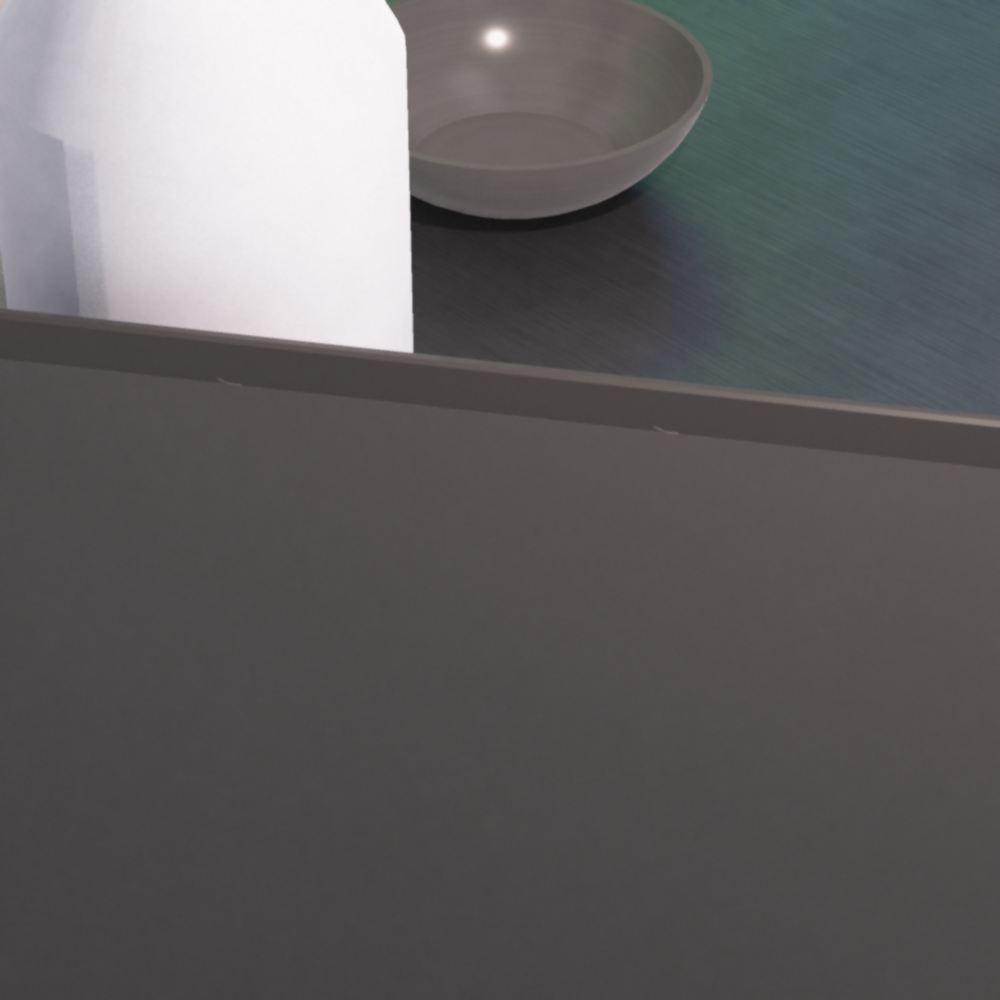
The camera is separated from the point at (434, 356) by 62 cm.
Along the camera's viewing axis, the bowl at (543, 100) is 111 cm out.
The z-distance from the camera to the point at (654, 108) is 108 cm.
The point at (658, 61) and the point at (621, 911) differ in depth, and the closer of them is the point at (621, 911).
